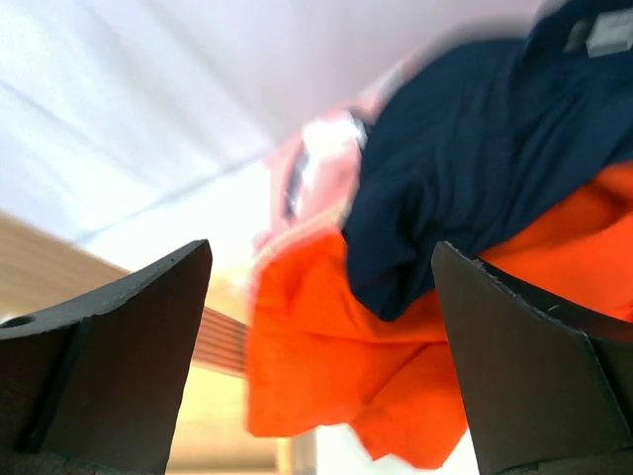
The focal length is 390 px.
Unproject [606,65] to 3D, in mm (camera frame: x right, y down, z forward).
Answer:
(169, -102, 221)

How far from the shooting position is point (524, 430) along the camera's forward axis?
0.274 feet

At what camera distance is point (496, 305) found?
95mm

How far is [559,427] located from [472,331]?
4.0 centimetres

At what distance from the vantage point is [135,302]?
9.0cm

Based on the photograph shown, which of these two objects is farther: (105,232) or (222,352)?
(105,232)

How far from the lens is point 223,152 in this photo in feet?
1.81

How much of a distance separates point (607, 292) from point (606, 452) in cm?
18.1

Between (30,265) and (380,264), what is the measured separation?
7.54 inches

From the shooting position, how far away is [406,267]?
24.4 centimetres

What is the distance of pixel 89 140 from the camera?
0.51 meters

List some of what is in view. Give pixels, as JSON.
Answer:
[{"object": "orange shorts", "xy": [326, 367]}, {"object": "navy shorts", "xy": [475, 148]}]

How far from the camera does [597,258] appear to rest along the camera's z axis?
8.18 inches

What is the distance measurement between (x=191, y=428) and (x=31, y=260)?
0.37m

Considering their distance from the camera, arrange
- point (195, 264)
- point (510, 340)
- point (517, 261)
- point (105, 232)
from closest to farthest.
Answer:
point (510, 340), point (195, 264), point (517, 261), point (105, 232)

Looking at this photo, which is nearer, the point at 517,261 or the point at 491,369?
the point at 491,369

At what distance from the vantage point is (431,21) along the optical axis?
444mm

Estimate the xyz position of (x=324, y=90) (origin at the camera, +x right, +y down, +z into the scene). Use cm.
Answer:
(1.3, -19.2, 49.5)
